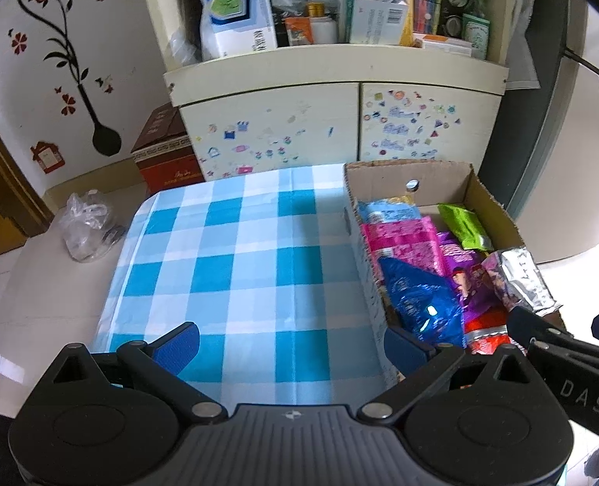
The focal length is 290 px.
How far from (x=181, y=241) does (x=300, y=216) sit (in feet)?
0.570

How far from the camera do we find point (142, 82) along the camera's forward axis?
0.706 meters

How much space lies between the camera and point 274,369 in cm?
26.6

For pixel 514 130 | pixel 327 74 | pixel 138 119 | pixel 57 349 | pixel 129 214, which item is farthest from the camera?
pixel 129 214

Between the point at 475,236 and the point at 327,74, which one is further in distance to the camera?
the point at 327,74

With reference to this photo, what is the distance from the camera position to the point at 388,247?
0.288 metres

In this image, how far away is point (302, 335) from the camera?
28.8 cm

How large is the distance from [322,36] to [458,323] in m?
0.388

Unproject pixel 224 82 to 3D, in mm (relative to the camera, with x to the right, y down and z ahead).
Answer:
(-101, -224, 346)

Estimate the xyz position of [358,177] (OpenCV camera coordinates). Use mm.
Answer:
(71, -79, 337)

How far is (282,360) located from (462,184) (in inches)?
12.99

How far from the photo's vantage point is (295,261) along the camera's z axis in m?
0.348

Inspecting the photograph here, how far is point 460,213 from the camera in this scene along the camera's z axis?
0.330m

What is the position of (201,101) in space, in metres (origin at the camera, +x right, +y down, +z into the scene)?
(-0.139, -0.206, 0.364)

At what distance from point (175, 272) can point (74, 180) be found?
99.5 cm

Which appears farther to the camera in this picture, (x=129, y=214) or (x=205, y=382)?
(x=129, y=214)

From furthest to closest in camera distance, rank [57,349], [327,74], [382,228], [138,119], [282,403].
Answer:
[138,119] > [57,349] > [327,74] > [382,228] > [282,403]

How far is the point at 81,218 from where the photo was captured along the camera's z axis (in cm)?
65.4

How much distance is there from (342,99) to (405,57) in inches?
4.56

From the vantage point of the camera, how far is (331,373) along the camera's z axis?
0.258 meters

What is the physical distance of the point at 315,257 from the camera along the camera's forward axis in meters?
0.349

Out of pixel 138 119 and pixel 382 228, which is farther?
pixel 138 119

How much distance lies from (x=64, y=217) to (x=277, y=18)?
76.4 centimetres
